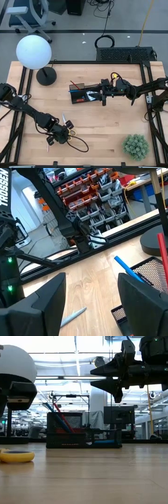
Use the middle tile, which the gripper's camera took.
I'm aiming for the red pen seen at <165, 261>: left or right from here? right
remaining TCP advance to the red pen seen at <165, 261>? approx. 9.8 cm
